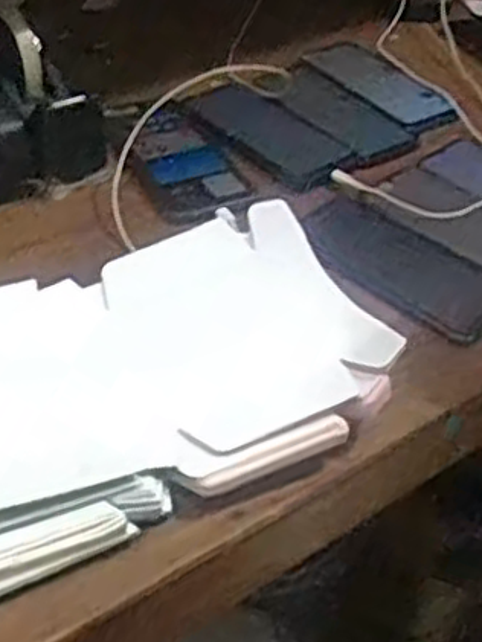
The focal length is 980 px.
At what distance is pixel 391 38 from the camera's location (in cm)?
97.5

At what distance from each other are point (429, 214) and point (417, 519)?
0.419 metres

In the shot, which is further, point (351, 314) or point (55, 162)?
point (55, 162)

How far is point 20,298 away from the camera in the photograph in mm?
609

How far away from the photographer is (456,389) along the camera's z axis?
2.033 feet

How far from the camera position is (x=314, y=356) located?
58.5 cm

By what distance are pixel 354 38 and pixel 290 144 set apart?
0.193 metres

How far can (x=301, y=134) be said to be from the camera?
32.03 inches

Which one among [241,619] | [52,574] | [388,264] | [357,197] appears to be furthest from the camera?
[241,619]

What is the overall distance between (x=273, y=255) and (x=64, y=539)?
232 mm

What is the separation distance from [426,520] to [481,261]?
0.418 meters

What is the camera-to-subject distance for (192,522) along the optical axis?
0.519 m

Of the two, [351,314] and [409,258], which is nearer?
[351,314]

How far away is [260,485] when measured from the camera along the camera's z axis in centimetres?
53.0

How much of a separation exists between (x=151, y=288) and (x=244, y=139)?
22.6cm

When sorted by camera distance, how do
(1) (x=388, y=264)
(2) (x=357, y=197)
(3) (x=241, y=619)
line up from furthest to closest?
(3) (x=241, y=619)
(2) (x=357, y=197)
(1) (x=388, y=264)

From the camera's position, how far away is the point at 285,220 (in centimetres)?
63.8

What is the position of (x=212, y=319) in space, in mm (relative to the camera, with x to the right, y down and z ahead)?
(-18, -1, 616)

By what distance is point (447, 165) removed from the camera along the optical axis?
782 millimetres

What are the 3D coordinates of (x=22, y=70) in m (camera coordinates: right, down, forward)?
(-0.173, -0.198, 0.757)

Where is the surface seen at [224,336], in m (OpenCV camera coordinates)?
(-0.010, 0.009, 0.608)

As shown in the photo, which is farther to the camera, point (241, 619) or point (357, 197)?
point (241, 619)

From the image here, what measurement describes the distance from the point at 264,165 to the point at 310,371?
253mm
